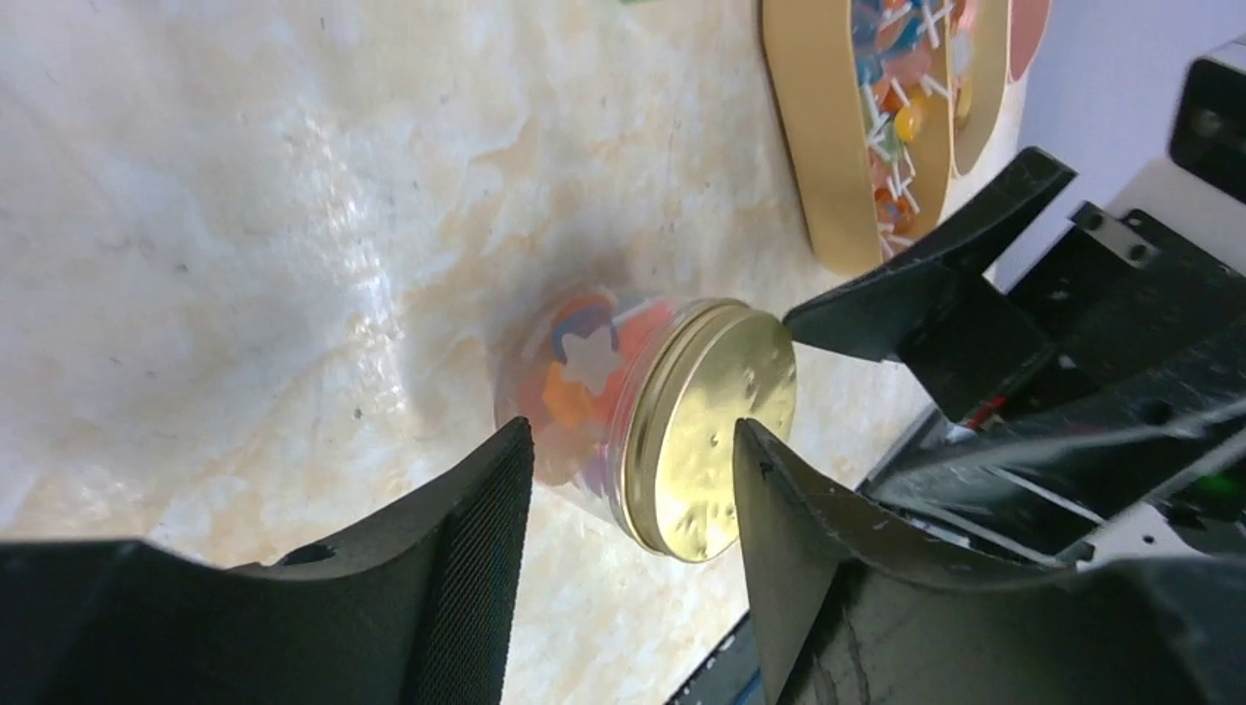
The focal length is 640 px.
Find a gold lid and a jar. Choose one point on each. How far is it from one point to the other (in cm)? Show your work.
Gold lid: pixel (720, 381), depth ≈ 18.6 cm
Jar: pixel (638, 370), depth ≈ 17.6 cm
Offset in the image plane ≈ 2.4 cm
Depth offset = 18.6 - 17.6 = 1.0 cm
Straight-line distance = sqrt(offset in the image plane^2 + depth offset^2) = sqrt(2.4^2 + 1.0^2) = 2.6 cm
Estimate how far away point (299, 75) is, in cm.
14.6
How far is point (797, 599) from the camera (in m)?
0.10
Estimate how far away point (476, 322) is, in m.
0.20
